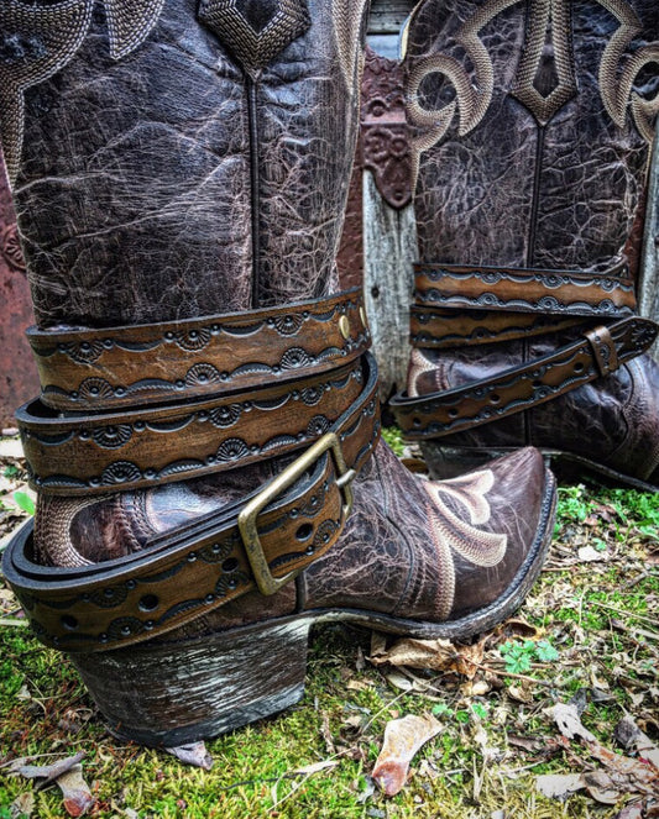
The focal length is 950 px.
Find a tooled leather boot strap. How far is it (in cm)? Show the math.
Pixel: (202, 394)
Endpoints: (21, 436), (367, 347)
Size in pixels = √((367 - 21)² + (436 - 347)²) = 357 px
Real size ≈ 12.2 cm
Distance from the camera = focal length × real size / size in pixels = 950 × 12.2 / 357 = 32.5 cm
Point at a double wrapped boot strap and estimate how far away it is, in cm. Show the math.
Pixel: (500, 321)
Endpoints: (391, 400), (650, 321)
Size in pixels = √((650 - 391)² + (400 - 321)²) = 271 px
Real size ≈ 15.2 cm
Distance from the camera = focal length × real size / size in pixels = 950 × 15.2 / 271 = 53.3 cm
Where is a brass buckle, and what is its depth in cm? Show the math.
Pixel: (276, 491)
Endpoints: (251, 566), (336, 435)
Size in pixels = √((336 - 251)² + (566 - 435)²) = 156 px
Real size ≈ 5.5 cm
Distance from the camera = focal length × real size / size in pixels = 950 × 5.5 / 156 = 33.5 cm
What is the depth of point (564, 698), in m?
0.381
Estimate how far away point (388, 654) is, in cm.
40.7
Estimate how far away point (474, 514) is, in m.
0.429
